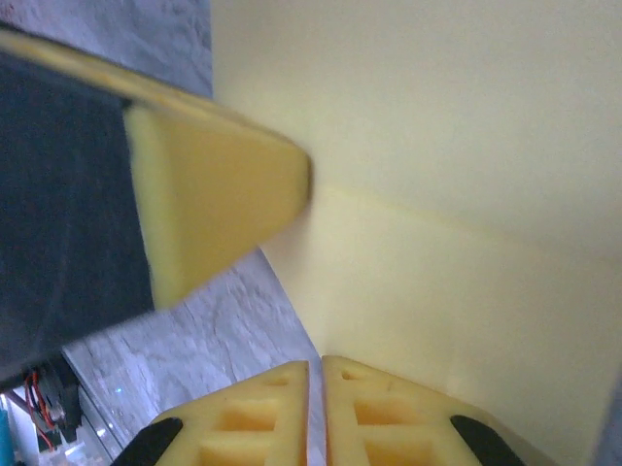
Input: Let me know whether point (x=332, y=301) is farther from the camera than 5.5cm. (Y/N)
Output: Y.
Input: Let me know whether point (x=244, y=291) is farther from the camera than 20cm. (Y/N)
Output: N.
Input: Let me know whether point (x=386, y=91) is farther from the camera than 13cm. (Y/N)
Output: N.
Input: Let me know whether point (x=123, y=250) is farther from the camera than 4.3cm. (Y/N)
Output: Y.
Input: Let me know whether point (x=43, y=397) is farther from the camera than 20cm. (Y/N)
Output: Y.
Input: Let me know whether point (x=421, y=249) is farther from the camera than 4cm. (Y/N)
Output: Y.
